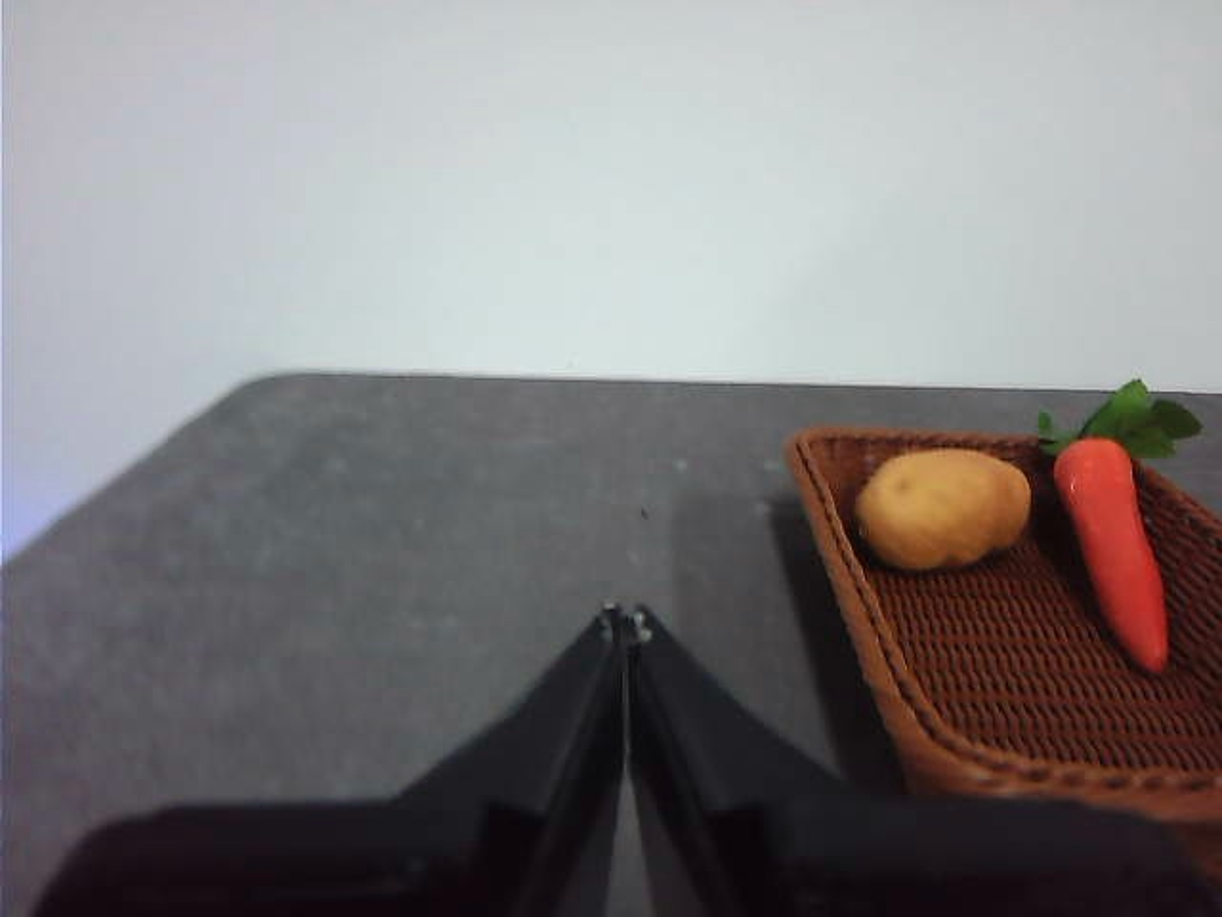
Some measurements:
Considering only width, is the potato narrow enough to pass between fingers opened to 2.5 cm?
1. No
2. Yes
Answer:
1.
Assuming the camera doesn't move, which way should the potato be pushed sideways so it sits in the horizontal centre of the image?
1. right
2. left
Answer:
2.
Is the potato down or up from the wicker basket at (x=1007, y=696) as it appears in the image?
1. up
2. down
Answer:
1.
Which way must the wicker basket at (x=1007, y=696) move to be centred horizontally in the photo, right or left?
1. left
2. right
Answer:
1.
